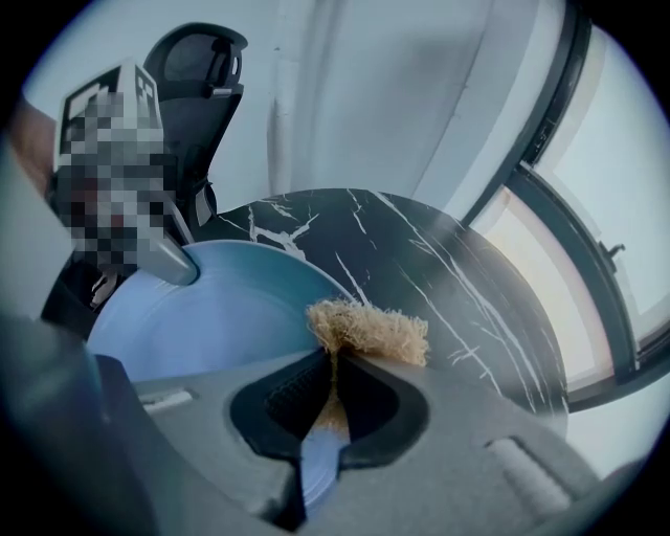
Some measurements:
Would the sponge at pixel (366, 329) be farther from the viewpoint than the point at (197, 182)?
no
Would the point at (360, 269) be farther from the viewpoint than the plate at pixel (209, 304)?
yes
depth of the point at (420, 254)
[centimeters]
Around 20.8 cm.
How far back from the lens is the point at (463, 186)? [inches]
I'd say 10.8 in.
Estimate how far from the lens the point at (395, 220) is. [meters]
Roughly 0.248 m.
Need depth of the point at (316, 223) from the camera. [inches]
It's roughly 8.2 in from the lens.
